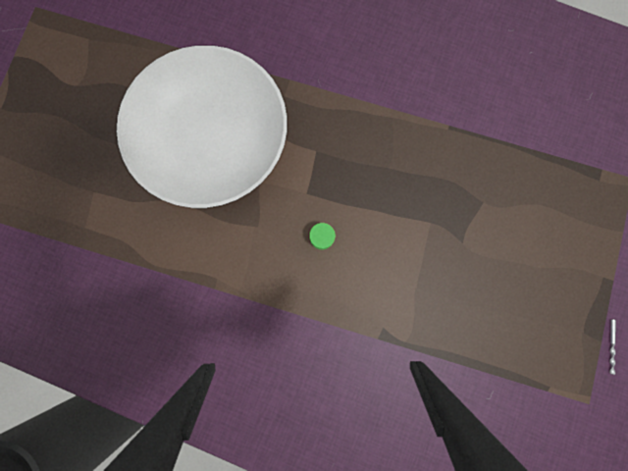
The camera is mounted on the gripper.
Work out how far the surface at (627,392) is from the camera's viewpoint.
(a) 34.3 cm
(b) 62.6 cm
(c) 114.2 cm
(a)
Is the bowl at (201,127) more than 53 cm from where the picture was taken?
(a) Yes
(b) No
(b)
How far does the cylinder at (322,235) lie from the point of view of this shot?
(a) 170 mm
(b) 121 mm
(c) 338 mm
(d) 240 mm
(c)
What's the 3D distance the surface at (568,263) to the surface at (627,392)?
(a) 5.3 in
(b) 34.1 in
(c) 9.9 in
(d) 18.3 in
(a)
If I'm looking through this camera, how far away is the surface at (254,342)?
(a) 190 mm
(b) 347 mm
(b)
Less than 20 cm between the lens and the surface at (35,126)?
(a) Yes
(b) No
(b)
